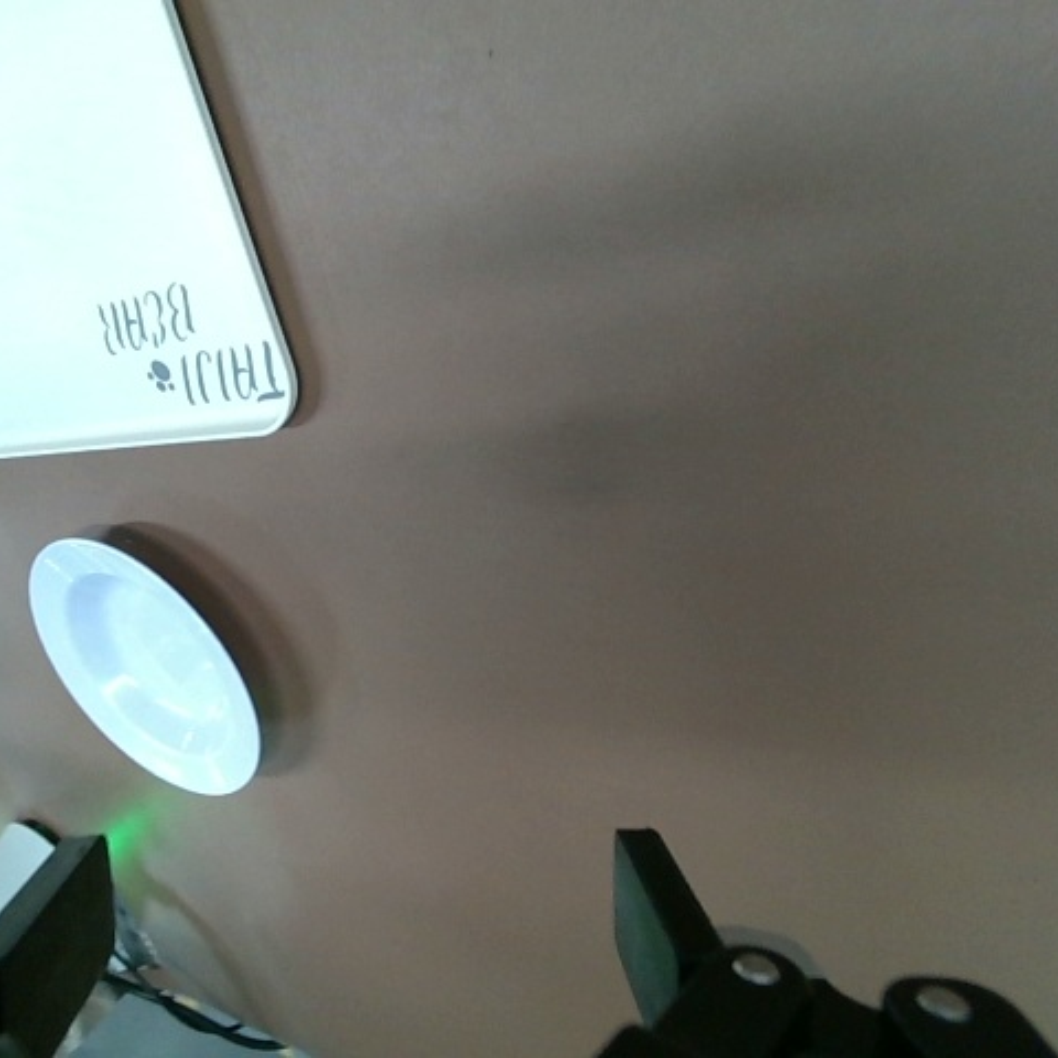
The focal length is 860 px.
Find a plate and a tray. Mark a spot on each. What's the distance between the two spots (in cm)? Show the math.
Plate: pixel (146, 666), depth ≈ 65.5 cm
Tray: pixel (20, 223), depth ≈ 49.3 cm
Gap in the image plane ≈ 28.4 cm
Depth gap = 65.5 - 49.3 = 16.2 cm
Total distance = √(gap in the image plane² + depth gap²) = √(28.4² + 16.2²) = 32.7 cm
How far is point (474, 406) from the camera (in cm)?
39.3
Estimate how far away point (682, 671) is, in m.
0.40
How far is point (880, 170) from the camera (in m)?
0.27
